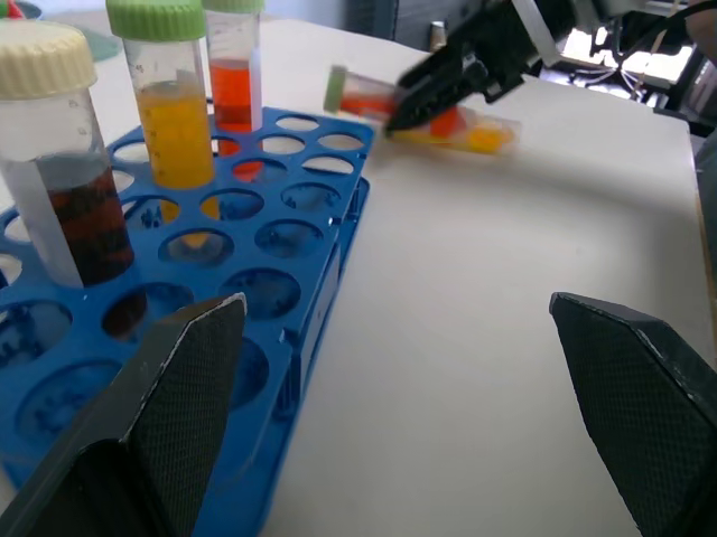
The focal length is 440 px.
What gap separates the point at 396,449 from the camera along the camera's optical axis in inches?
6.51

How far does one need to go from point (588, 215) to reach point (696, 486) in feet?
0.983

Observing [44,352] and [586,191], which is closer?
[44,352]

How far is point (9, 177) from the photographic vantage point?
12.9cm

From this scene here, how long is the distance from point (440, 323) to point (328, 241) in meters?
0.073

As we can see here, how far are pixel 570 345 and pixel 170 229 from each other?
15.9 centimetres

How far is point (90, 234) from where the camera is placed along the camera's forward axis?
5.71 inches

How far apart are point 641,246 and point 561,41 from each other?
15.1 cm

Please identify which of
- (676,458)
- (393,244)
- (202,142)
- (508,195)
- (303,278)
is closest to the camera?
(676,458)

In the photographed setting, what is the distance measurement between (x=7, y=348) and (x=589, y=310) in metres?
0.172

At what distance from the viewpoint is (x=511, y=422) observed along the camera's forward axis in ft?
0.588

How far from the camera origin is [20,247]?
16.5 cm

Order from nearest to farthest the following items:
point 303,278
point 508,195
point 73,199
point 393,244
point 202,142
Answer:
point 73,199
point 303,278
point 202,142
point 393,244
point 508,195

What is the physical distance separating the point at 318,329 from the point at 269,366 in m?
0.058

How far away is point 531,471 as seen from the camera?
6.42 inches

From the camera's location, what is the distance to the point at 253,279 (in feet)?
0.565

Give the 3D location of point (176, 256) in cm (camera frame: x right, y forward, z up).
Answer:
(-7.6, 18.3, 0.5)

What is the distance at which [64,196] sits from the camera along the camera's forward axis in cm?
13.4

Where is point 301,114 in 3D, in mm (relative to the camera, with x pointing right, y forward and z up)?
(-40, 300, 104)

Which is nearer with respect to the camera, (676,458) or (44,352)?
(676,458)

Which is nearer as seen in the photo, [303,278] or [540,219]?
[303,278]

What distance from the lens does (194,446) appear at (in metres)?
0.072

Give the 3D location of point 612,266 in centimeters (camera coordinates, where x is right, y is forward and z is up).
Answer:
(15.7, 27.7, 0.1)
